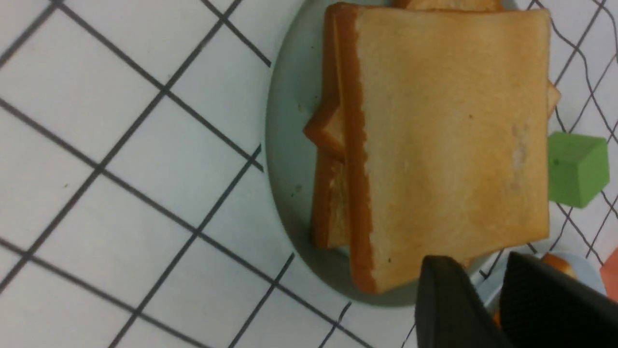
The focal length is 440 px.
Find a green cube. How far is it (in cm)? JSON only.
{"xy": [578, 151], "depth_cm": 28.7}
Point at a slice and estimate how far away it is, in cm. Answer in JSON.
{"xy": [447, 162], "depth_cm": 19.6}
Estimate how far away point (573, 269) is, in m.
0.321
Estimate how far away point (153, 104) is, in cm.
17.6
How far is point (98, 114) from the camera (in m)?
0.167
